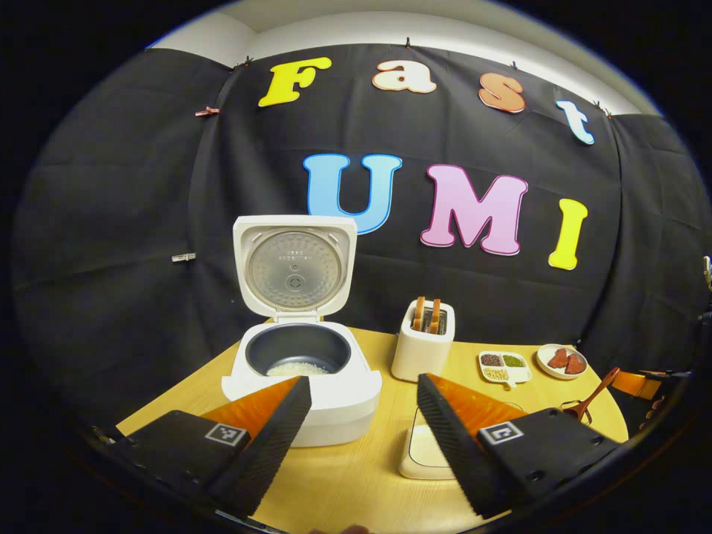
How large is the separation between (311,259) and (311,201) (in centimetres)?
39.7

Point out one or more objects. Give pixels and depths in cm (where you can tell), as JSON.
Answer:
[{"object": "white toaster", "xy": [423, 348], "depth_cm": 46.8}, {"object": "white rice cooker", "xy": [345, 396], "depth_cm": 25.2}, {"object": "wooden spoon", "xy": [591, 396]}]

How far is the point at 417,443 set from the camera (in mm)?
289

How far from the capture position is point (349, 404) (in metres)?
0.243

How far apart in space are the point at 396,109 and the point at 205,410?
1.108 meters

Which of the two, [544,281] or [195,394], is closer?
[195,394]

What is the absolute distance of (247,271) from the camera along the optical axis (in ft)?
1.480

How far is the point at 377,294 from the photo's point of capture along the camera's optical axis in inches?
31.69

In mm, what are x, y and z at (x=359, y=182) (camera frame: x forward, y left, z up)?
(738, -10, 315)

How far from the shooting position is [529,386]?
0.430 meters

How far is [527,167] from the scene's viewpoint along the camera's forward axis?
0.579 m

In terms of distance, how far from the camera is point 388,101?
0.638 metres

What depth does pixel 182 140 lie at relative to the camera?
61.5 cm

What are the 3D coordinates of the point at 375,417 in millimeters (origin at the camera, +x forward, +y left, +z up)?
(394, -39, -350)

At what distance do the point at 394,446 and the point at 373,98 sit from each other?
1.116 meters

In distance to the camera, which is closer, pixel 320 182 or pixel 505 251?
pixel 505 251

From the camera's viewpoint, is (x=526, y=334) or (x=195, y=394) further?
(x=526, y=334)

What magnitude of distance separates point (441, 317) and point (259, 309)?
0.443 meters
